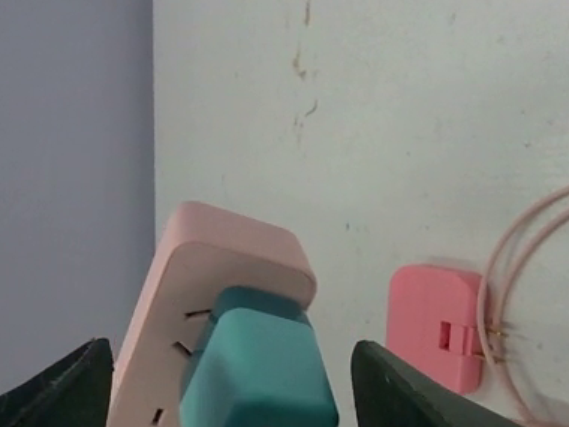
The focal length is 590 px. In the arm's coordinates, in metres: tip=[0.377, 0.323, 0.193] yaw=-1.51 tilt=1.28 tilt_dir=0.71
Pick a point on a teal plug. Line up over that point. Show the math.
Teal plug: at (258, 403)
Where the gripper would land: (231, 355)
Error right in the image ≈ 0.027 m
Error up in the image ≈ -0.007 m
Image right, in the arm's axes = (cos(yaw), sin(yaw)) = (cos(-1.51), sin(-1.51)) = (0.061, -0.998)
Image up, in the arm's axes = (-sin(yaw), cos(yaw)) = (0.998, 0.061)
Move = error right × image right + error up × image up = 0.027 × (0.061, -0.998) + (-0.007) × (0.998, 0.061) = (-0.005, -0.027) m
Target = tip + move = (0.377, 0.323) + (-0.005, -0.027) = (0.372, 0.296) m
Distance to move = √((-0.005)² + (-0.027)²) = 0.027 m
Lined up already (within 0.02 m)? 0.027 ≥ 0.02, so no
